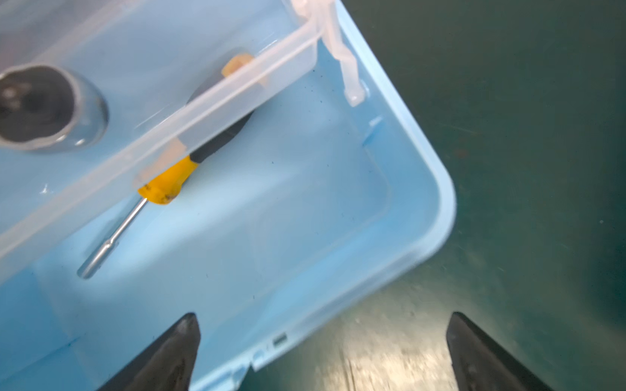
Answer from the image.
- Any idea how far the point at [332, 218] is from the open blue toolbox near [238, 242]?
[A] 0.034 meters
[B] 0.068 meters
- B
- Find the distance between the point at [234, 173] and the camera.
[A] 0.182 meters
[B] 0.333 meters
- A
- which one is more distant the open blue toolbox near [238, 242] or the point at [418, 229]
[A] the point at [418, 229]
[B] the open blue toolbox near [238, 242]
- B
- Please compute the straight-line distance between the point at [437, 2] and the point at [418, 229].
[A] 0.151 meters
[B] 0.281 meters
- A
